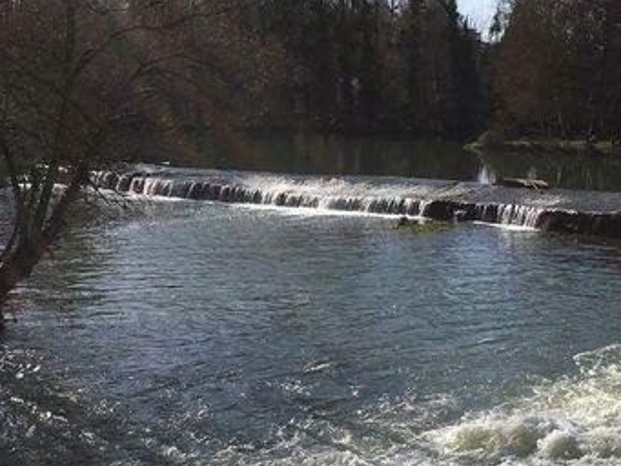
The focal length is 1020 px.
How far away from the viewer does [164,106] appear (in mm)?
13284

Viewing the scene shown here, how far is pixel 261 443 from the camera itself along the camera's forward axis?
8.89m

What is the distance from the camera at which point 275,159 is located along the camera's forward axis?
134ft

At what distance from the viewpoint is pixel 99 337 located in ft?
41.1

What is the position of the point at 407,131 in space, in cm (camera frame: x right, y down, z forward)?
(537, -563, 5649)

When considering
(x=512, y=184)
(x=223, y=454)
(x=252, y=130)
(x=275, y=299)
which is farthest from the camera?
(x=252, y=130)

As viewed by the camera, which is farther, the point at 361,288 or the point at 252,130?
the point at 252,130

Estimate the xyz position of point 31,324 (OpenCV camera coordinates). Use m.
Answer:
(-3.59, 1.18, 13.05)

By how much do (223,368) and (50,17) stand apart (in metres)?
4.54

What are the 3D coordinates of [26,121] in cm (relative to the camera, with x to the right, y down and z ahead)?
(-336, -132, 1192)

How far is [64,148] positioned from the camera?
11.6 metres

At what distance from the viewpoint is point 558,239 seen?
840 inches

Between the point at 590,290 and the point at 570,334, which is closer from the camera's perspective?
the point at 570,334

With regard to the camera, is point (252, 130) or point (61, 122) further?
point (252, 130)

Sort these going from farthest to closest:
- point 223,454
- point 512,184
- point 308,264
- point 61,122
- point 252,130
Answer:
point 252,130
point 512,184
point 308,264
point 61,122
point 223,454

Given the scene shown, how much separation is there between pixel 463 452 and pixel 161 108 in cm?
634

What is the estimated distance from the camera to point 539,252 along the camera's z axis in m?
19.6

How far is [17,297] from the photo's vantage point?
1461 cm

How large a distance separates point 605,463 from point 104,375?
5.27 metres

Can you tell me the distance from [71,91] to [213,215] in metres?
13.6

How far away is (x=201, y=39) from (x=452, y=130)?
4346 centimetres

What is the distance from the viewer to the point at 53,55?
11.4 metres

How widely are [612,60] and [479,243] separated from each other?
92.3 feet
